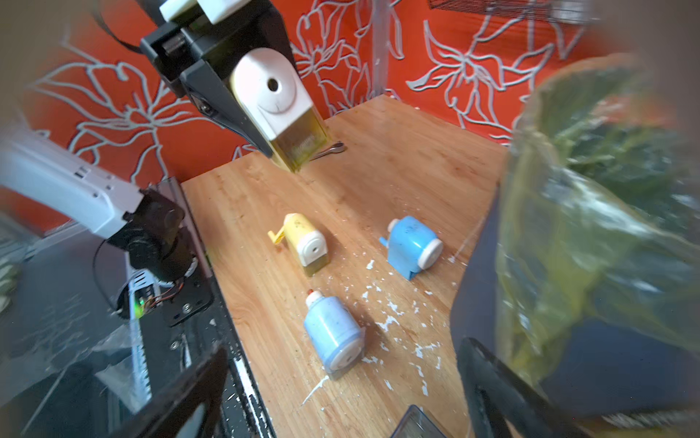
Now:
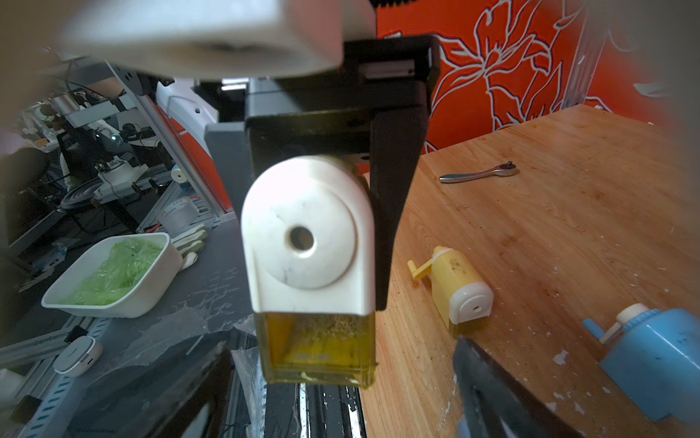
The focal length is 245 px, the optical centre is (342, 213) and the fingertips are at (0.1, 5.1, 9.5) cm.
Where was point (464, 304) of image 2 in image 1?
[306, 249]
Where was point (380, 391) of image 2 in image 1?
[259, 336]
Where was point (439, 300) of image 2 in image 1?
[294, 253]
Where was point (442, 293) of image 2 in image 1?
[293, 247]
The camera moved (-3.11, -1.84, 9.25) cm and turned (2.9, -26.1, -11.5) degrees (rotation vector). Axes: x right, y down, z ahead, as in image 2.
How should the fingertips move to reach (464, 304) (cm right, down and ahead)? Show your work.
Match in image 1: (306, 249)
Lens distortion: small
Without the rotation = (306, 249) rotated by (-2.9, 26.1, 11.5) degrees = (411, 267)
Disparity in x = 411 - 464 = -53 px
Pixels from centre = 411 - 342 = 69 px
Depth = (focal length * move right - pixels from centre * move ahead) / disparity = (245 * (-3.11) - 69 * 9.25) / (-53) = (-761.95 - 638.25) / (-53) = -1400.2 / (-53) = 26.4 cm
Right of the camera: about 13.2 cm
Down from the camera: about 9.2 cm
From the fingertips = (right, down, depth) - fingertips = (13.2, 9.2, 26.4) - (0.1, 5.1, 9.5) = (13.1, 4.1, 16.9) cm
Is that point where the fingertips would close? no
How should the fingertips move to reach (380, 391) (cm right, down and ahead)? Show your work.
Match in image 1: (259, 336)
Lens distortion: small
Without the rotation = (259, 336) rotated by (-2.9, 26.1, 11.5) degrees = (349, 336)
Disparity in y = 336 - 391 = -55 px
Pixels from centre = 336 - 213 = 123 px
Depth = (focal length * move down - pixels from centre * move ahead) / disparity = (245 * (-1.84) - 123 * 9.25) / (-55) = (-450.8 - 1137.75) / (-55) = -1588.55 / (-55) = 28.9 cm
Right of the camera: about 4.5 cm
Down from the camera: about 19.6 cm
From the fingertips = (right, down, depth) - fingertips = (4.5, 19.6, 28.9) - (0.1, 5.1, 9.5) = (4.4, 14.5, 19.4) cm
Is that point where the fingertips would close? no
